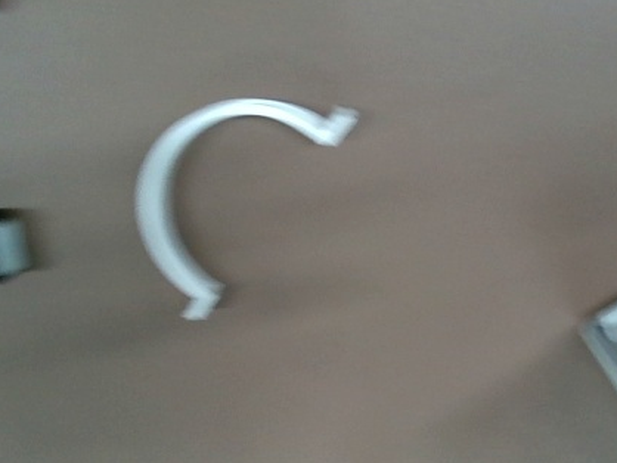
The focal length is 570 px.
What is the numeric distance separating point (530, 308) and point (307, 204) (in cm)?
20.7

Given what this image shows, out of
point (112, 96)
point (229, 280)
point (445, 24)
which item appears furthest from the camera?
point (229, 280)

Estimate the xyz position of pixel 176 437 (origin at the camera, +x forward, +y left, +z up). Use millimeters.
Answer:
(518, 118, -186)

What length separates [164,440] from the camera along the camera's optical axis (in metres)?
0.519

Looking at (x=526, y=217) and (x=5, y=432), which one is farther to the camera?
(x=5, y=432)

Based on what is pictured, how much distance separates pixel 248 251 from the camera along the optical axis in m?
0.458

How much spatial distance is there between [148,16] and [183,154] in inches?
3.65

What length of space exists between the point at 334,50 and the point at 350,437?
1.088ft

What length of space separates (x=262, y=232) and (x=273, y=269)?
32 mm

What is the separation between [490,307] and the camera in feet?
1.527

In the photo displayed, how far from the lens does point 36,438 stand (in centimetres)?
52.3

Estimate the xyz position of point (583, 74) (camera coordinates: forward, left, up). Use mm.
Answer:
(403, -200, 115)

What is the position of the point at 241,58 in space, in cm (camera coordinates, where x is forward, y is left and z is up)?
(41.3, 4.5, 11.9)

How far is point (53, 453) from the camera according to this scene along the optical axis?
0.528 metres

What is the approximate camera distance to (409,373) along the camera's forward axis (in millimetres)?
488

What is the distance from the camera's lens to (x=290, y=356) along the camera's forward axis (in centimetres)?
48.7

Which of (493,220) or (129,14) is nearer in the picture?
(129,14)

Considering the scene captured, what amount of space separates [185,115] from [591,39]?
0.294m

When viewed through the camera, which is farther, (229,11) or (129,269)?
(129,269)

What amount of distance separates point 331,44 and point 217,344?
254 millimetres

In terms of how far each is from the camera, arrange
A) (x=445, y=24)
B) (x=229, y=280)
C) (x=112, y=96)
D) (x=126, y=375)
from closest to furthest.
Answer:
(x=445, y=24), (x=112, y=96), (x=229, y=280), (x=126, y=375)

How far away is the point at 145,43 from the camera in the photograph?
0.413m

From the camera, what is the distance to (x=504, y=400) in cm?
49.5
